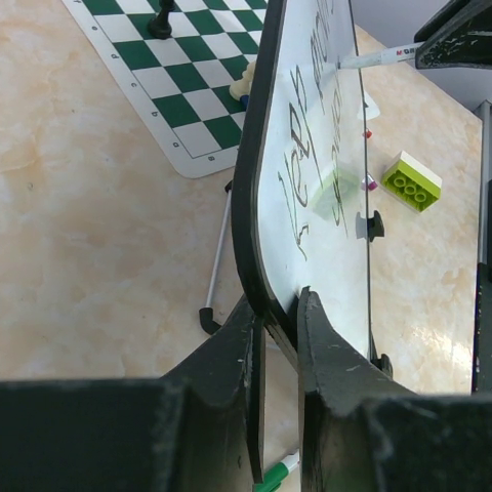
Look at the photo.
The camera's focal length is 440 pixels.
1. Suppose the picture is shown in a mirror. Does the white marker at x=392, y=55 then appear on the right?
no
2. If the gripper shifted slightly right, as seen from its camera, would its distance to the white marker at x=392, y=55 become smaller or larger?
smaller
